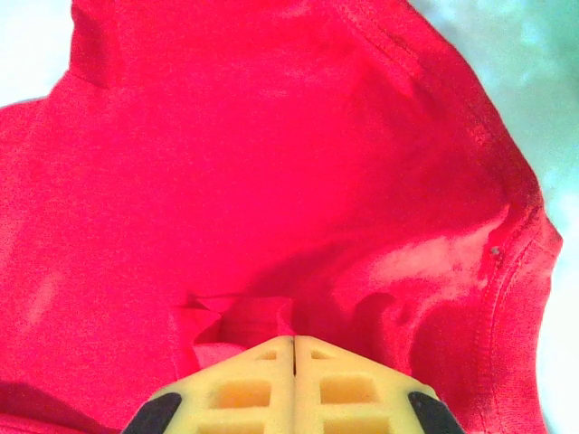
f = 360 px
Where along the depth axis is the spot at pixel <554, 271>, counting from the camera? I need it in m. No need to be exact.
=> About 0.16 meters.
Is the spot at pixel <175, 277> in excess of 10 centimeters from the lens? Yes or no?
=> Yes.
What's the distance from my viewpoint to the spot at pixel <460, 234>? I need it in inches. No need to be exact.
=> About 7 inches.
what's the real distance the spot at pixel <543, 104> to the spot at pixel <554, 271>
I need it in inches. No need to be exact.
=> About 3 inches.
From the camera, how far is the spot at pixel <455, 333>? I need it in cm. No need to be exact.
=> About 17 centimeters.
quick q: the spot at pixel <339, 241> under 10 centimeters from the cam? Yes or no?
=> No.
